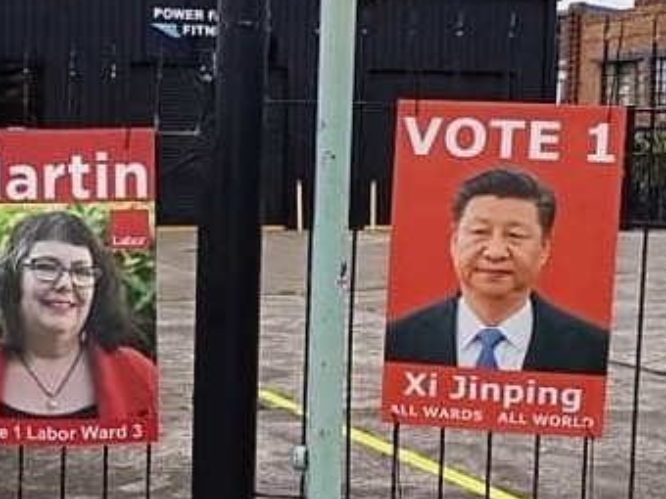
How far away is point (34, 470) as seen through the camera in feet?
22.1

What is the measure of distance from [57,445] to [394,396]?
3.90 feet

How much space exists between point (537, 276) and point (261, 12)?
4.25 feet

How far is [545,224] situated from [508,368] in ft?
1.71

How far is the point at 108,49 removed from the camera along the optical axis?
24.9m

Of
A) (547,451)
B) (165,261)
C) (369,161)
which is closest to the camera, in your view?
(547,451)

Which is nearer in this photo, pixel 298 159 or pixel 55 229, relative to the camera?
pixel 55 229

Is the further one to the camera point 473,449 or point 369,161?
point 369,161

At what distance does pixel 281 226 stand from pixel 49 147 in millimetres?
21198

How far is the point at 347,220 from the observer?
4440mm

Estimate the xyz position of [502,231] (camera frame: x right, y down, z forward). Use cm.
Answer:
(57, -6, 467)

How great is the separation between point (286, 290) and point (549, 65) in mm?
12912

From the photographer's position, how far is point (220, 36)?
4.36m

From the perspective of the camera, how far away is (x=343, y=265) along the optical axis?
172 inches

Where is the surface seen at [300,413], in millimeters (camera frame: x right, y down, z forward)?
(-199, 1008, 8459)

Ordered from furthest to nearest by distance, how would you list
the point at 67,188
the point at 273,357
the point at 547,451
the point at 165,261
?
the point at 165,261, the point at 273,357, the point at 547,451, the point at 67,188

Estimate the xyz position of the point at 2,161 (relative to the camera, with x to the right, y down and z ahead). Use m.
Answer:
(-1.12, -0.30, 4.64)

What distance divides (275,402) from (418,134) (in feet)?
14.9

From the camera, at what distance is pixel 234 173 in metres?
4.39

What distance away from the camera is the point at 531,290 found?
472 cm

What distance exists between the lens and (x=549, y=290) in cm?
473

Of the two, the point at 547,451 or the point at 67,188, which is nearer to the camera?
the point at 67,188

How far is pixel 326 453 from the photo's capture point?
14.5 feet
